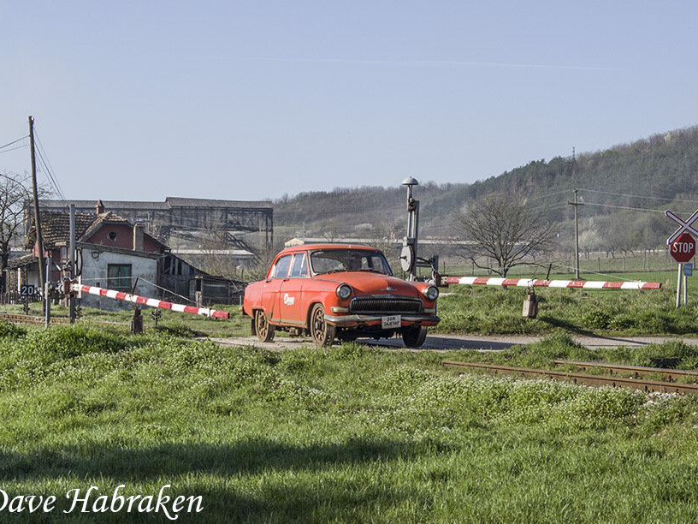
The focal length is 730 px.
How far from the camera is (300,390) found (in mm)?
9067

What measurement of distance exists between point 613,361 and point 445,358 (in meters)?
2.69

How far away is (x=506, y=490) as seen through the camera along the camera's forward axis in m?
4.88

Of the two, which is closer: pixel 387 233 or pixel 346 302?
pixel 346 302

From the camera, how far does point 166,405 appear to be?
8727 millimetres

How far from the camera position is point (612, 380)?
355 inches

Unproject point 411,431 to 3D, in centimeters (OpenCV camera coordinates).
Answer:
(60, 165, 710)

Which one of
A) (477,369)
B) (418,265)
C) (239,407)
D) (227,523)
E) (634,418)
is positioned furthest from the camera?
(418,265)

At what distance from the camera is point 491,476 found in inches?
206

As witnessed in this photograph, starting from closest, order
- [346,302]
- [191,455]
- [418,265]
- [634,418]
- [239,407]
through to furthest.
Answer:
1. [191,455]
2. [634,418]
3. [239,407]
4. [346,302]
5. [418,265]

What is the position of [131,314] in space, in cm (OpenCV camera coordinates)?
(-946, 229, 3192)

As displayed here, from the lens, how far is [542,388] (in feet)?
27.8

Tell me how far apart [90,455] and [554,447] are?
3.96 m

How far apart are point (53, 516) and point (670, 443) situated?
4869 mm

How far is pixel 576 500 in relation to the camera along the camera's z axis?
4627mm

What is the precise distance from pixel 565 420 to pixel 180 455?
372cm

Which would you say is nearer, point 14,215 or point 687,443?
point 687,443

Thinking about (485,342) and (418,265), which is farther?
(418,265)

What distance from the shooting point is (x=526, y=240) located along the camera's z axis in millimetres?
51225

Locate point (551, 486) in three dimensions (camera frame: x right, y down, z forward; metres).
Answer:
(1.37, 1.52, 4.93)

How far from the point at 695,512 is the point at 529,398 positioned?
12.4ft

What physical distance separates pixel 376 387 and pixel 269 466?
410 centimetres

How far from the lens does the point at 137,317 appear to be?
1663 cm
